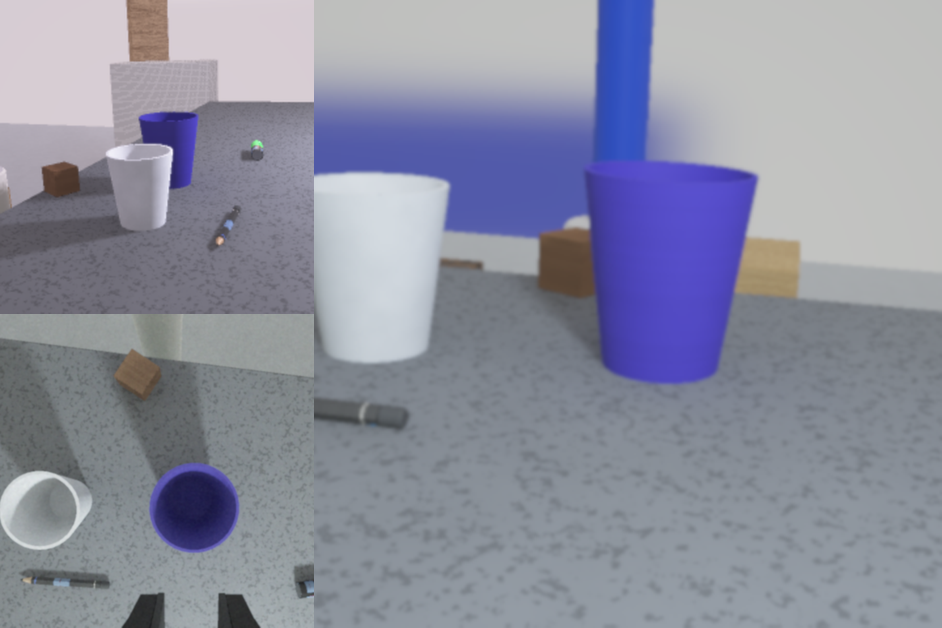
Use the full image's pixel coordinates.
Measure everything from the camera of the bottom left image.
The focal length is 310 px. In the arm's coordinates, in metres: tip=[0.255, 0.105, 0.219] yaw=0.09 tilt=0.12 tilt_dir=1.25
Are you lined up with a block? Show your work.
Block: pixel (138, 374)
Going straight down, the gripper lands at: (180, 499)
Offset right in the picture ≈ -0.051 m
Offset up in the picture ≈ 0.152 m
Picture right, in the arm's axes = (cos(yaw), sin(yaw)) = (cos(0.09), sin(0.09)) = (0.996, 0.090)
Picture up, in the arm's axes = (-sin(yaw), cos(yaw)) = (-0.090, 0.996)
Move = offset right · picture right + offset up · picture up = -0.051 · (0.996, 0.090) + 0.152 · (-0.090, 0.996) = (-0.064, 0.147) m
Target = tip + move = (0.255, 0.105) + (-0.064, 0.147) = (0.191, 0.252) m
Length of the move = √((-0.064)² + 0.147²) = 0.160 m
Lined up (within 0.02 m)? 0.160 ≥ 0.02, so no
